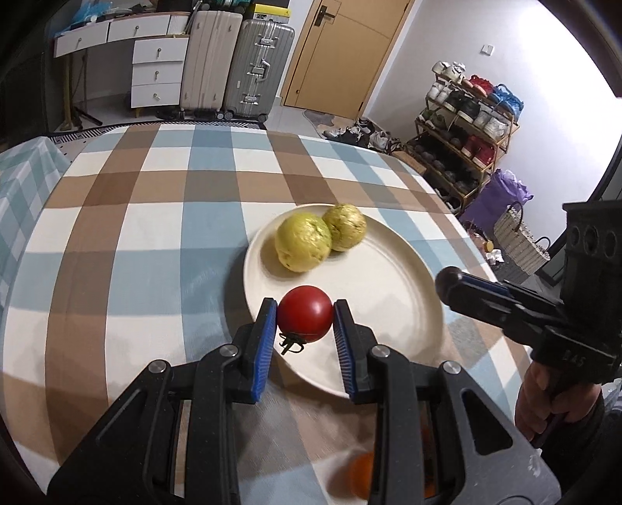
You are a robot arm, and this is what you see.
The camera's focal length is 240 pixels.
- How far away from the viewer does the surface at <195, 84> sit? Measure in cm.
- It's 132.3 cm away.
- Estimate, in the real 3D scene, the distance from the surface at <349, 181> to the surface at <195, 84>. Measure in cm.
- I'd say 163.8 cm.
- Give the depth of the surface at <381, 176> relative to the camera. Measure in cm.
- Maybe 48.8 cm.
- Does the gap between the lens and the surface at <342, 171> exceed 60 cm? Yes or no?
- no
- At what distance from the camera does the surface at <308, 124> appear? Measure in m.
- Around 2.051 m.
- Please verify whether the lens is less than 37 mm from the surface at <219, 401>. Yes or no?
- no
